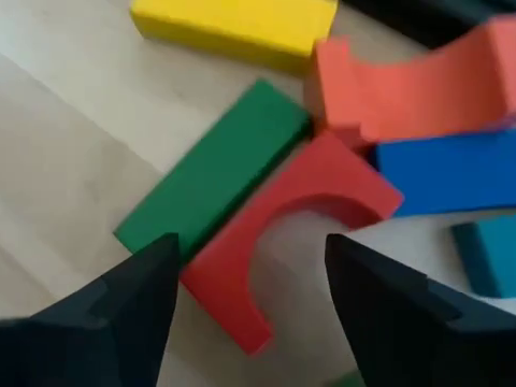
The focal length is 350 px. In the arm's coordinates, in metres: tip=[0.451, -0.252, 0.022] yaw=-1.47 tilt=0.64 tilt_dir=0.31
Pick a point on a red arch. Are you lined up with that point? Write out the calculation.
Red arch: pixel (241, 229)
Where the gripper would land if lowered straight down: (257, 256)
Error right in the image ≈ -0.004 m
Error up in the image ≈ 0.006 m
Image right, in the arm's axes = (cos(yaw), sin(yaw)) = (cos(-1.47), sin(-1.47)) = (0.101, -0.995)
Image up, in the arm's axes = (-sin(yaw), cos(yaw)) = (0.995, 0.101)
Move = error right × image right + error up × image up = -0.004 × (0.101, -0.995) + 0.006 × (0.995, 0.101) = (0.006, 0.005) m
Goal = tip + move = (0.451, -0.252) + (0.006, 0.005) = (0.457, -0.247) m
Distance to move = √(0.006² + 0.005²) = 0.008 m
Lined up (within 0.02 m)? 0.008 < 0.02, so yes
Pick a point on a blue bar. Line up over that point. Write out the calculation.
Blue bar: pixel (469, 166)
Where the gripper would land if lowered straight down: (257, 256)
Error right in the image ≈ 0.068 m
Error up in the image ≈ 0.028 m
Image right, in the arm's axes = (cos(yaw), sin(yaw)) = (cos(-1.47), sin(-1.47)) = (0.101, -0.995)
Image up, in the arm's axes = (-sin(yaw), cos(yaw)) = (0.995, 0.101)
Move = error right × image right + error up × image up = 0.068 × (0.101, -0.995) + 0.028 × (0.995, 0.101) = (0.035, -0.065) m
Goal = tip + move = (0.451, -0.252) + (0.035, -0.065) = (0.486, -0.317) m
Distance to move = √(0.035² + (-0.065)²) = 0.074 m
Lined up to begin with (within 0.02 m)? 0.074 ≥ 0.02, so no
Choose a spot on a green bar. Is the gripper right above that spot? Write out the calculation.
Green bar: pixel (216, 183)
Where the gripper would land if lowered straight down: (257, 256)
Error right in the image ≈ -0.014 m
Error up in the image ≈ 0.023 m
Image right, in the arm's axes = (cos(yaw), sin(yaw)) = (cos(-1.47), sin(-1.47)) = (0.101, -0.995)
Image up, in the arm's axes = (-sin(yaw), cos(yaw)) = (0.995, 0.101)
Move = error right × image right + error up × image up = -0.014 × (0.101, -0.995) + 0.023 × (0.995, 0.101) = (0.021, 0.016) m
Goal = tip + move = (0.451, -0.252) + (0.021, 0.016) = (0.472, -0.236) m
Distance to move = √(0.021² + 0.016²) = 0.026 m
Lined up (within 0.02 m)? 0.026 ≥ 0.02, so no
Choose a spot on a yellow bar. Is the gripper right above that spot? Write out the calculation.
Yellow bar: pixel (232, 23)
Where the gripper would land if lowered straight down: (257, 256)
Error right in the image ≈ -0.007 m
Error up in the image ≈ 0.085 m
Image right, in the arm's axes = (cos(yaw), sin(yaw)) = (cos(-1.47), sin(-1.47)) = (0.101, -0.995)
Image up, in the arm's axes = (-sin(yaw), cos(yaw)) = (0.995, 0.101)
Move = error right × image right + error up × image up = -0.007 × (0.101, -0.995) + 0.085 × (0.995, 0.101) = (0.084, 0.016) m
Goal = tip + move = (0.451, -0.252) + (0.084, 0.016) = (0.535, -0.236) m
Distance to move = √(0.084² + 0.016²) = 0.086 m
Lined up (within 0.02 m)? 0.086 ≥ 0.02, so no
